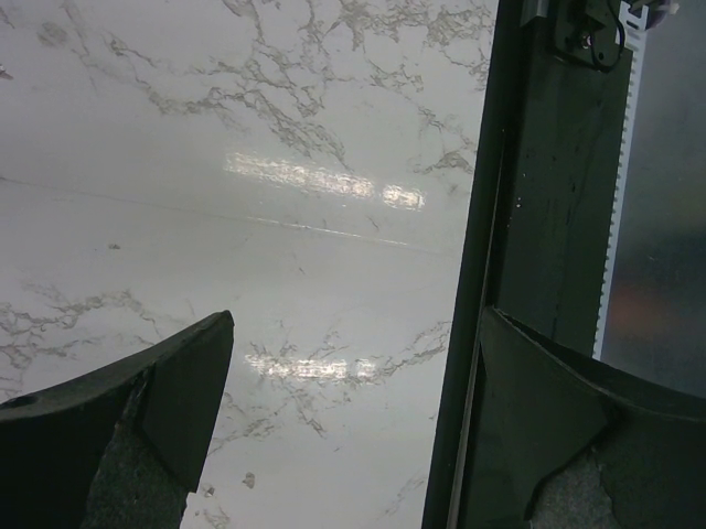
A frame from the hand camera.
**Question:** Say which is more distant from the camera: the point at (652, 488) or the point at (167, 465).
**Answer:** The point at (167, 465)

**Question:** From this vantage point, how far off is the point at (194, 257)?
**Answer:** 262 millimetres

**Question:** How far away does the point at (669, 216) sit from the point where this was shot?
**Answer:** 426 millimetres

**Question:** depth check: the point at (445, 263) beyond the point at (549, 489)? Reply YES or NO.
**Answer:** YES

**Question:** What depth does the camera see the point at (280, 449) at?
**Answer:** 289 millimetres

